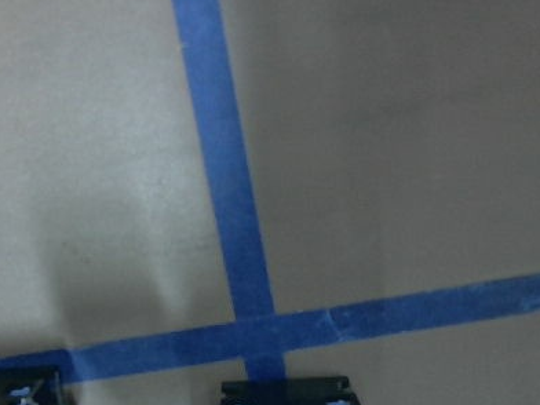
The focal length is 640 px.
Seen from the camera, the surface at column 159, row 39 lies at a depth of 14.3 cm.
In this image, the depth of the surface at column 230, row 77 is roughly 14.6 cm.
From the viewpoint of this photo, the surface at column 54, row 36 is 14.2 cm away.
The depth of the surface at column 346, row 50 is 14.6 cm.
The surface at column 261, row 296 appears at a camera distance of 15.7 cm.
The distance between the lens and the surface at column 294, row 77 is 14.6 cm.
From the lens, the surface at column 236, row 328 is about 15.8 cm away.
